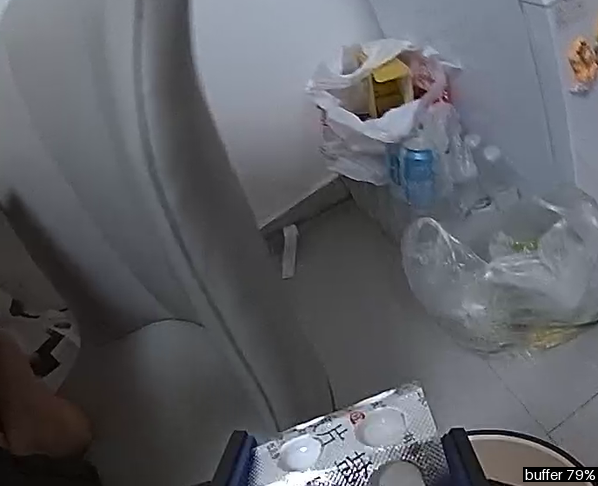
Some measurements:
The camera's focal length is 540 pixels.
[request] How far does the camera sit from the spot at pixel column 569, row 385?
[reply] 80.3 centimeters.
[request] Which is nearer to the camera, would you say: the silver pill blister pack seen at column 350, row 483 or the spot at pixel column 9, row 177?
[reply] The silver pill blister pack seen at column 350, row 483.
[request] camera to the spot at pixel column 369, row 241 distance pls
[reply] 125.0 centimeters.
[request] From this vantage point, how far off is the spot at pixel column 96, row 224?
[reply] 62.3 centimeters.
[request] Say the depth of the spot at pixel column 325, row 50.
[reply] 115.5 centimeters.
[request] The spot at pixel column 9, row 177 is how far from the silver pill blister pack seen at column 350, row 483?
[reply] 63.3 centimeters.
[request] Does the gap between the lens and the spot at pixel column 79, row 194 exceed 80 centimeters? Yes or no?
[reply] No.
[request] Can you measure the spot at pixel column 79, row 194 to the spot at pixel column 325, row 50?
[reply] 73.9 centimeters.
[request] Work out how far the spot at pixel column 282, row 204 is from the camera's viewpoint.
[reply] 132.9 centimeters.
